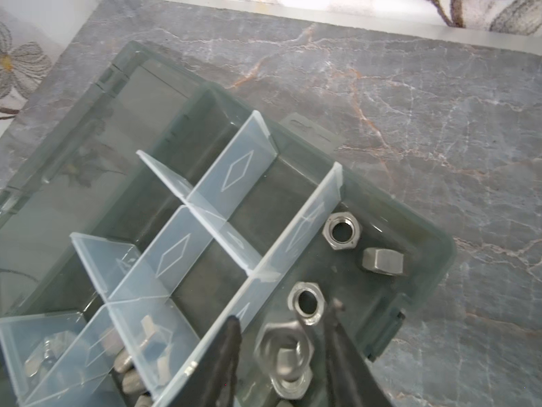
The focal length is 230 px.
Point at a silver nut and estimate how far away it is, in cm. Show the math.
Position in the image: (351, 231)
Opposite edges: (322, 233), (361, 228)
Size in pixels = sqrt((361 - 322)^2 + (233 - 228)^2) = 39 px
Actual size: about 2.7 cm
Depth = focal length * actual size / size in pixels = 230 * 2.7 / 39 = 15.9 cm
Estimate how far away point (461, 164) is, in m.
0.17
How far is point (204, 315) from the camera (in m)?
0.18
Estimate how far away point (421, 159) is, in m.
0.18
